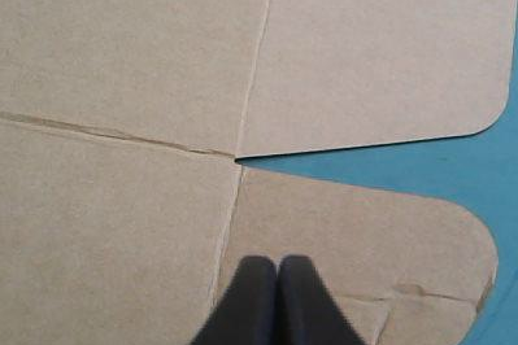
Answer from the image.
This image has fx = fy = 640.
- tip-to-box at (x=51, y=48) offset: left by 8.7 centimeters / up by 1.5 centimeters / forward by 14.6 centimeters
